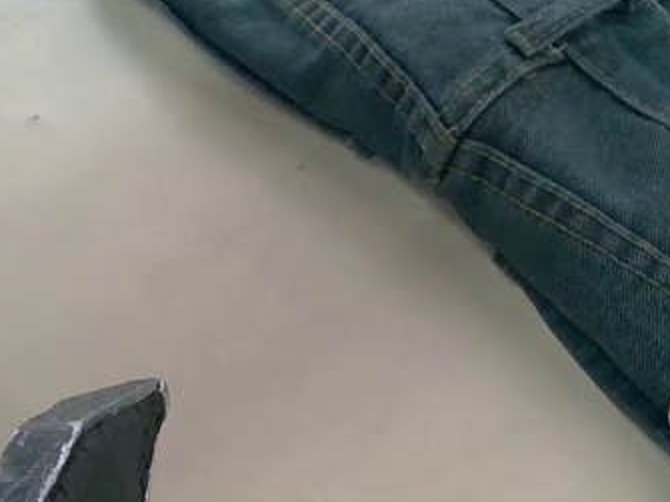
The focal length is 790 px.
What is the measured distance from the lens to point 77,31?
1.102ft

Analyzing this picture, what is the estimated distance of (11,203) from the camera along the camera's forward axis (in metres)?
0.281

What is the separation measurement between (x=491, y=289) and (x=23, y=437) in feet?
0.582

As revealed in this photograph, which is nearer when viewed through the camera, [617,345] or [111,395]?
[111,395]

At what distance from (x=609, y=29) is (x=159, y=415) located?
0.217m

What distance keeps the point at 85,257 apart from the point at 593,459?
6.70 inches

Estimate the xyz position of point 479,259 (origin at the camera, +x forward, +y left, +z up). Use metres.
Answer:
(0.244, -0.045, -0.003)

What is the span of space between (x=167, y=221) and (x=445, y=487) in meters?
0.130

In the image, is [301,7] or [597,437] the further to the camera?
[301,7]

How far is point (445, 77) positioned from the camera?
254 mm

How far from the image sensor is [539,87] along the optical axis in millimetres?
249

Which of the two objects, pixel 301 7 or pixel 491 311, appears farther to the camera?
pixel 301 7

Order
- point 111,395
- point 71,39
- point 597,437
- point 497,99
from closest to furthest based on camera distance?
1. point 111,395
2. point 597,437
3. point 497,99
4. point 71,39

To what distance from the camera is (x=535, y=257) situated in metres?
0.229

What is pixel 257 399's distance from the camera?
222 mm

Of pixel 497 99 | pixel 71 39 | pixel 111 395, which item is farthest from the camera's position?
pixel 71 39

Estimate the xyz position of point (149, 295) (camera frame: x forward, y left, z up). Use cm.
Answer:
(25.0, 5.8, -1.4)

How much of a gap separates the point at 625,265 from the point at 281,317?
0.101 m

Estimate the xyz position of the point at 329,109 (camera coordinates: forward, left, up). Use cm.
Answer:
(27.9, 0.2, 4.9)

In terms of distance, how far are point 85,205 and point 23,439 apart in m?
0.210

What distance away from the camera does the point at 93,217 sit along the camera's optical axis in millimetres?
273

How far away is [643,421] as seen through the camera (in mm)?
202

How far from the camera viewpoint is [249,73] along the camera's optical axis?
0.309 metres
